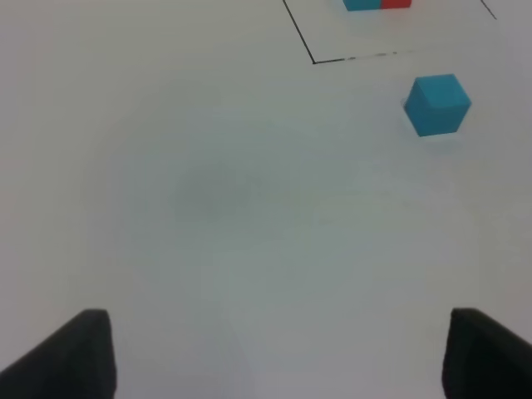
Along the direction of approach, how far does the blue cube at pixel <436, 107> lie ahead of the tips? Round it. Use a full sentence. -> Counting only the direction the gripper points, the blue cube at pixel <436, 107> is ahead of the jaw tips by 13 inches.
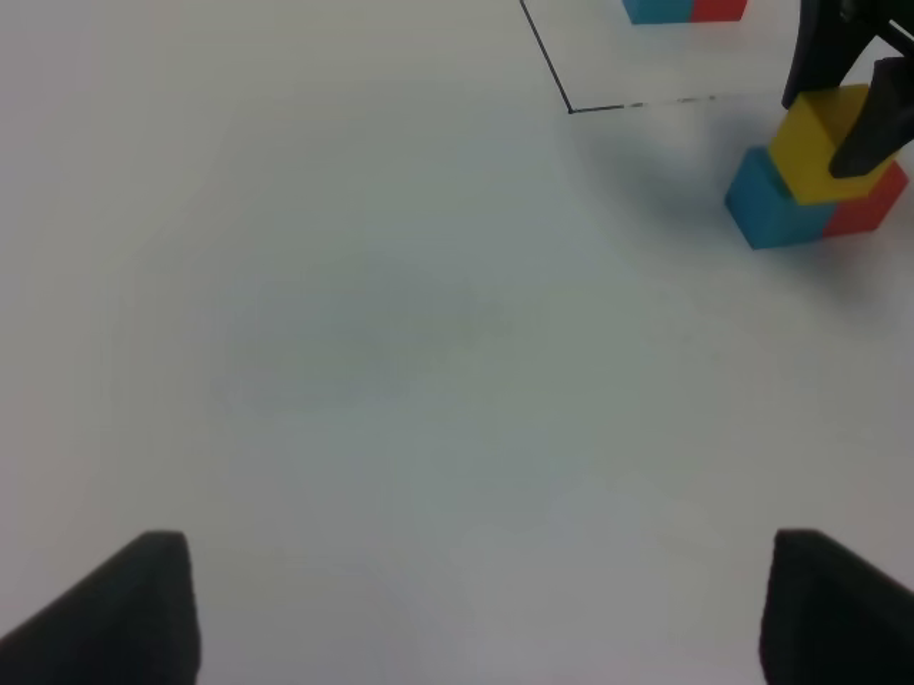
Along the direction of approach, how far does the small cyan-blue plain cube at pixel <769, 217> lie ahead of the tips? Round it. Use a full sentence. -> Counting only the direction the gripper points, the small cyan-blue plain cube at pixel <769, 217> is ahead of the jaw tips by 13 inches.
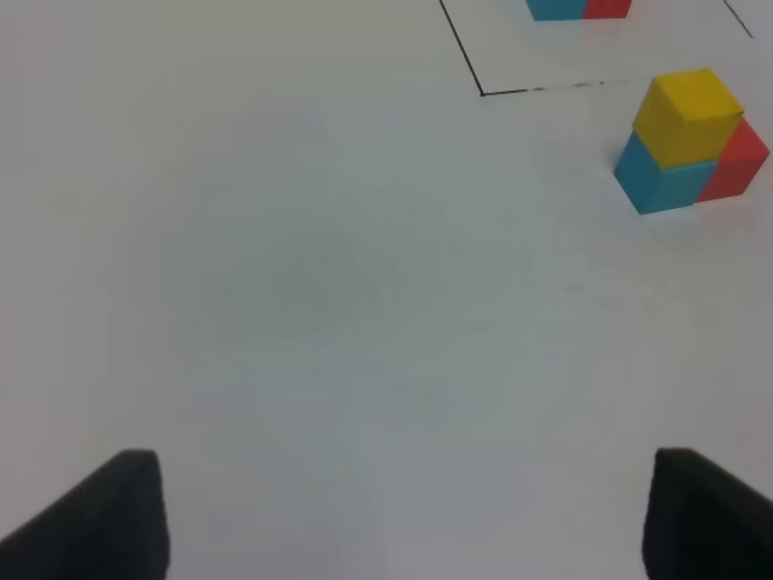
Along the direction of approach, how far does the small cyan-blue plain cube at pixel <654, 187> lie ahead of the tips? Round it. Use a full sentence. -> Counting only the direction the gripper points, the small cyan-blue plain cube at pixel <654, 187> is ahead of the jaw tips by 13 inches.
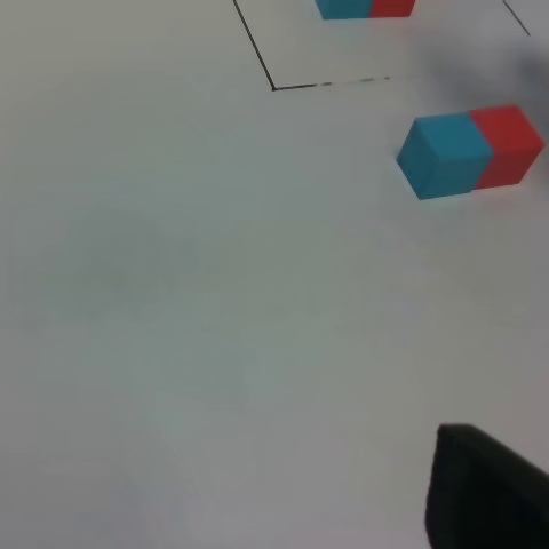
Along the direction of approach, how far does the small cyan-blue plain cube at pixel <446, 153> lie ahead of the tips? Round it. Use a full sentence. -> Counting only the direction the gripper points, the small cyan-blue plain cube at pixel <446, 153> is ahead of the jaw tips by 13 inches.
